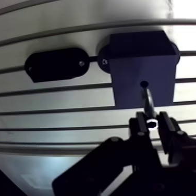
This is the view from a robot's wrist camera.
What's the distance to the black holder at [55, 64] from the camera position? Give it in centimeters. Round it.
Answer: 28 cm.
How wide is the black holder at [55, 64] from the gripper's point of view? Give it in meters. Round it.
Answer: 0.04 m.
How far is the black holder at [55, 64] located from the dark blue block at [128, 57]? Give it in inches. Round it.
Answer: 5 in.
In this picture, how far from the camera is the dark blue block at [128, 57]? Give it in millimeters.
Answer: 210 mm.
